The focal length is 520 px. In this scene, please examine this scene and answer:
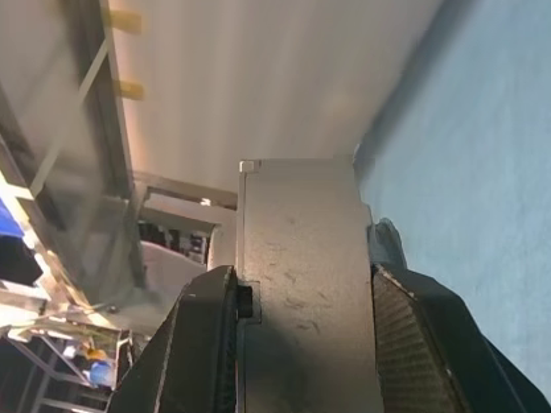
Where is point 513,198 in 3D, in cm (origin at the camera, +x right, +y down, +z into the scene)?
(15.3, -0.5, 34.6)

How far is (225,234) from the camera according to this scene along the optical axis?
0.112 metres

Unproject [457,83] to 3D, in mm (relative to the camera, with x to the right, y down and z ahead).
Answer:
(167, -113, 493)

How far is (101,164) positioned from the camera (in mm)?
859

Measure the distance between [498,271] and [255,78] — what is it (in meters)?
0.537

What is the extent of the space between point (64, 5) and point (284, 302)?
1.962 ft

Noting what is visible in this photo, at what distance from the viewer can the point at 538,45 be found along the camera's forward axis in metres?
0.367

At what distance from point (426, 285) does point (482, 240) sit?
1.018 ft

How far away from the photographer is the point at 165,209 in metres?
1.148

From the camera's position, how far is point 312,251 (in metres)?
0.099

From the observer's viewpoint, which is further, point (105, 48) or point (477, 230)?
point (105, 48)

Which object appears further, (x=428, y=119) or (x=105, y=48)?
(x=105, y=48)

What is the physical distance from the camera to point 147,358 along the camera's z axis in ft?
0.230

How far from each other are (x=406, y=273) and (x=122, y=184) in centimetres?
95.5

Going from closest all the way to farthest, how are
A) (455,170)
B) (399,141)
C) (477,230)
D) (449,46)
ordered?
(477,230) < (455,170) < (449,46) < (399,141)

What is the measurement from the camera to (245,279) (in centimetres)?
9.5

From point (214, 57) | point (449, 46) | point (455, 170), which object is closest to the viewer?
point (455, 170)

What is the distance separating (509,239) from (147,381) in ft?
1.042

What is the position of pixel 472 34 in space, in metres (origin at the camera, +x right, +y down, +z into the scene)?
(0.178, -0.156, 0.488)

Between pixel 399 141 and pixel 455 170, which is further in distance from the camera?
pixel 399 141

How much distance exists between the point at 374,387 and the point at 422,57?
1.997 feet

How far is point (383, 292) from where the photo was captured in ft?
0.296

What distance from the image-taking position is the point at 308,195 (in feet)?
0.351
